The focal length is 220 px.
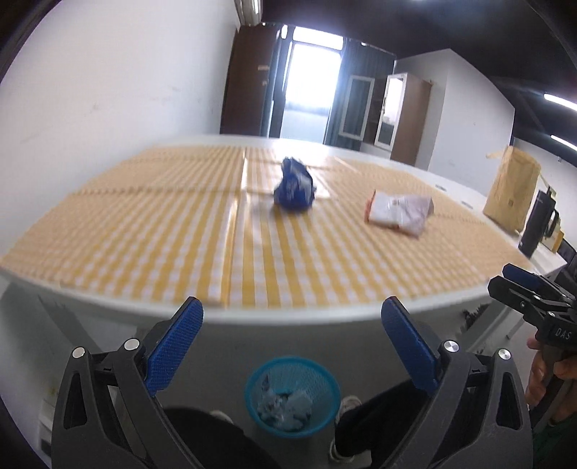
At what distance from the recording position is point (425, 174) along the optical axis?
114.0cm

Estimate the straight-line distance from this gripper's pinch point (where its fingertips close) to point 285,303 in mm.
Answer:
62

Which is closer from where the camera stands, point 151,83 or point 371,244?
point 371,244

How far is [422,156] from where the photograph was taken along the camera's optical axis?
2.28 metres

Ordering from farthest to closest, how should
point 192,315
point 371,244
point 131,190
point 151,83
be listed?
1. point 151,83
2. point 131,190
3. point 371,244
4. point 192,315

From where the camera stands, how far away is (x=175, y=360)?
0.248 feet

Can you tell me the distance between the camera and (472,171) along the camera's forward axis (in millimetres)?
2170

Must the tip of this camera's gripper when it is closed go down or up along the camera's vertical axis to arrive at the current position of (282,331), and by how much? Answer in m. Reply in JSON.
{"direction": "down", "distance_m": 0.043}

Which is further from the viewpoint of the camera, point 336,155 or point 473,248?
point 336,155

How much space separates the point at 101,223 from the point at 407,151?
294.4cm

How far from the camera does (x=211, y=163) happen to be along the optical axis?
0.54 m

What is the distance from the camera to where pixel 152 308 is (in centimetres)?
15.3

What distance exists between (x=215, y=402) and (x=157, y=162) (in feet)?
2.75

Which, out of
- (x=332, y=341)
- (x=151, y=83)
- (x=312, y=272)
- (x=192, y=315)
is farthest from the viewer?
(x=332, y=341)

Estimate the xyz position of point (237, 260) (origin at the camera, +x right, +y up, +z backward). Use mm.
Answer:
(-56, -22, -227)

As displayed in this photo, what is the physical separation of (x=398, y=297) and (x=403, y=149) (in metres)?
2.75

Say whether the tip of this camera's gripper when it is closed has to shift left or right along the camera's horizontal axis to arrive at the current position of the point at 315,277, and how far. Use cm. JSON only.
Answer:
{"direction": "right", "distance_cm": 2.5}

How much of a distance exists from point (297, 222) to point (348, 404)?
0.73 metres

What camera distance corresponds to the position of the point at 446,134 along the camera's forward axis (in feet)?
6.44

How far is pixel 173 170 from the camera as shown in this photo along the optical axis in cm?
46.6

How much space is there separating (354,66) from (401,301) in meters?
3.78

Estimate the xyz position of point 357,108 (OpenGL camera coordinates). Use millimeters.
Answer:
(1027, 2041, -2905)

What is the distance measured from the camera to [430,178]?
1.09 metres

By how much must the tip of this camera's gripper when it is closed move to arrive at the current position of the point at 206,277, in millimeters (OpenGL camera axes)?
(-78, -1, -62)

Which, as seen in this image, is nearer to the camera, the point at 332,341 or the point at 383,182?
the point at 383,182

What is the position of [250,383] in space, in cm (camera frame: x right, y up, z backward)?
(-11.6, -40.7, -52.3)

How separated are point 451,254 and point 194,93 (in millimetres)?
1603
